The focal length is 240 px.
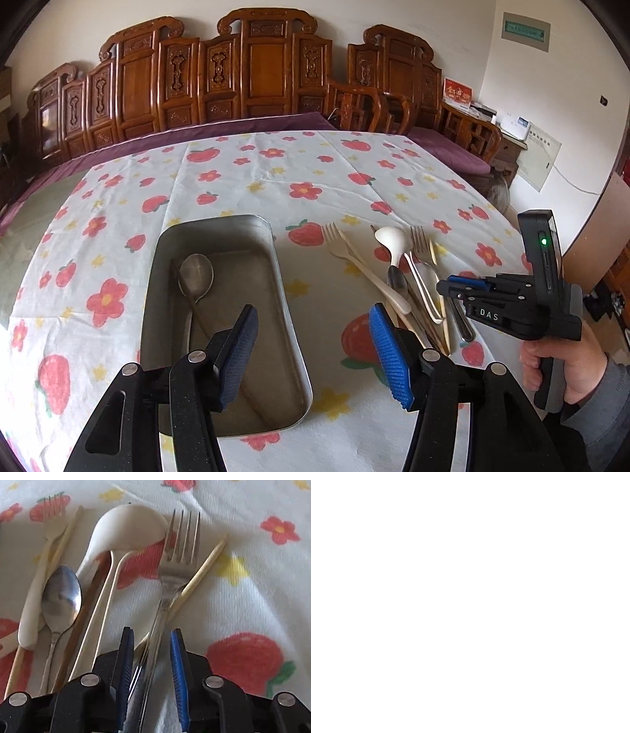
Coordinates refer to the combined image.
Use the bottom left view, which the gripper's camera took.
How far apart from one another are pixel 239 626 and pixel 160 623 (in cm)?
4.8

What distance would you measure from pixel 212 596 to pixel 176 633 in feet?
0.141

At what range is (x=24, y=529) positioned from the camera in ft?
0.675

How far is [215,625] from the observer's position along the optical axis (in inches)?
5.45

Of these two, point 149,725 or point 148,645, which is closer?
point 149,725

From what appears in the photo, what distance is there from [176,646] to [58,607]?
8.6cm

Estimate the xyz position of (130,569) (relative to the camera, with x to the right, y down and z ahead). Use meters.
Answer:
(-0.017, -0.026, 0.165)

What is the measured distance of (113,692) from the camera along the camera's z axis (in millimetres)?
80

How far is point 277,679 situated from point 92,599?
12.7cm

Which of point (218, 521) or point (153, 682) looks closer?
point (153, 682)

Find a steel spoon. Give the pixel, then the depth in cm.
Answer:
[61,595], 14.9 cm

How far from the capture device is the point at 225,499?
196 mm

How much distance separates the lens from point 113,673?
3.52 inches

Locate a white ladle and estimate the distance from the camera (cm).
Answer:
[130, 527], 15.4 cm

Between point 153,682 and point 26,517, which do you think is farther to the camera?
point 26,517

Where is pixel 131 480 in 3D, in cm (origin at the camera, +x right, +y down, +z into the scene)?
(-2.6, -13.5, 22.7)

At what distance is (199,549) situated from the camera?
168 mm

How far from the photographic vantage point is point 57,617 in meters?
0.148

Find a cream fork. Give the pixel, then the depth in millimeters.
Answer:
[39, 584], 153 millimeters

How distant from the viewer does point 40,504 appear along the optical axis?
225 mm

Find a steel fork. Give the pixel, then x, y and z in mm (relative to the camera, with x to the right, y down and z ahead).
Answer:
(172, 569), at (12, -26, 161)
